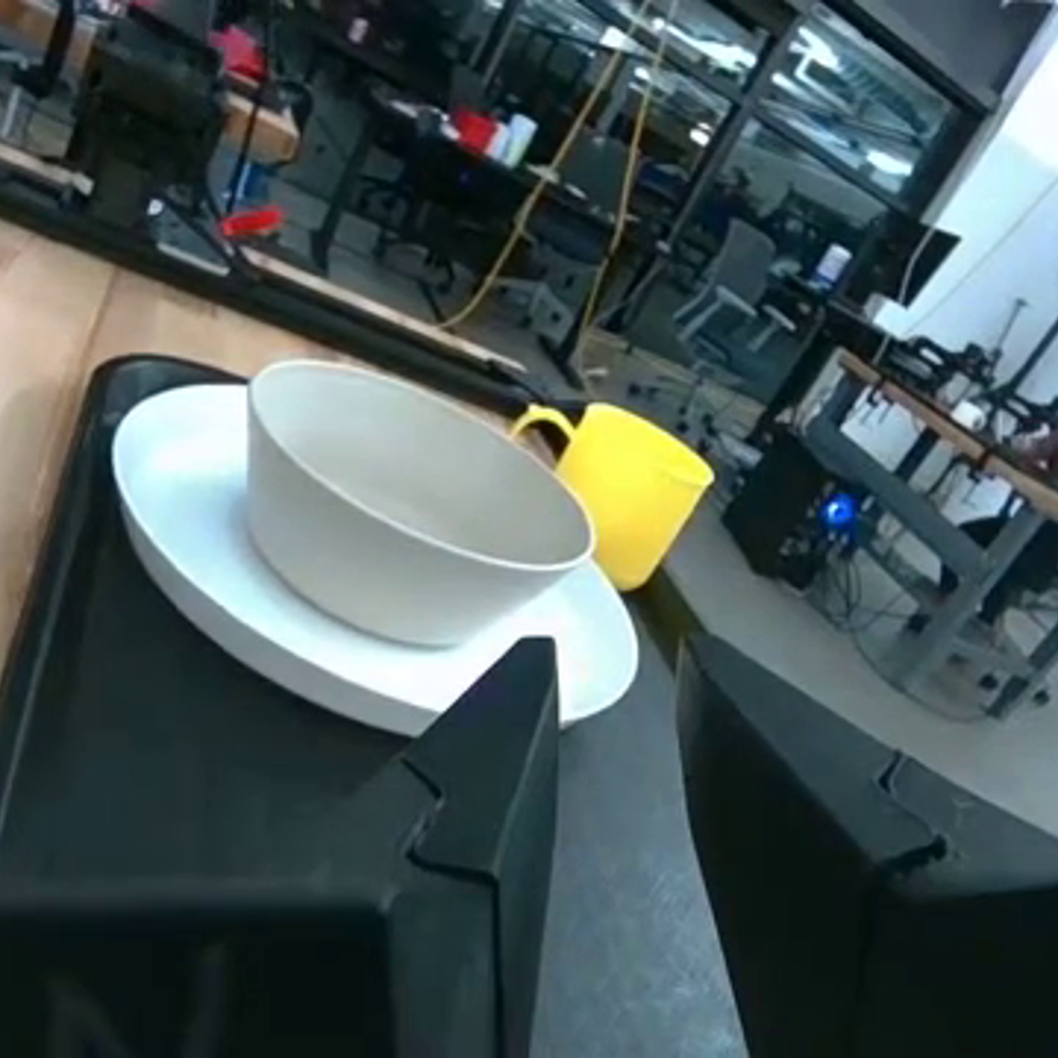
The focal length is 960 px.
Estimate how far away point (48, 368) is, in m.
0.49
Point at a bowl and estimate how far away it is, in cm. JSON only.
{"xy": [477, 524], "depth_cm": 49.4}
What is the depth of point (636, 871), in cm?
36.8
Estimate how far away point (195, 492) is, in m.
0.43
